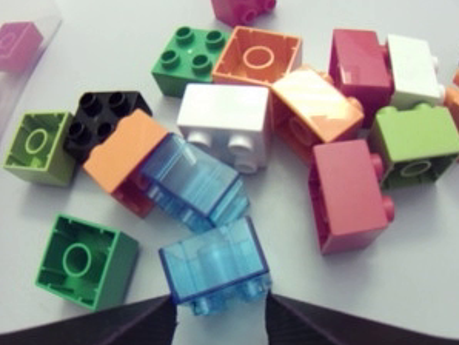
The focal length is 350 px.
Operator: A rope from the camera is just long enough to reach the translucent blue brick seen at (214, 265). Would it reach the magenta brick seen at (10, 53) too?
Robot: No.
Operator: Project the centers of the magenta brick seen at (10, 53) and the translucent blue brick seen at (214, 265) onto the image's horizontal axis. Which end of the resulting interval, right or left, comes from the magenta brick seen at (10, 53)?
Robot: Left.
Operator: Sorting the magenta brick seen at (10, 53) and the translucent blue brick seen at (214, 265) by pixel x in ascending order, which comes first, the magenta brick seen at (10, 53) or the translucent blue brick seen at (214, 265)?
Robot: The magenta brick.
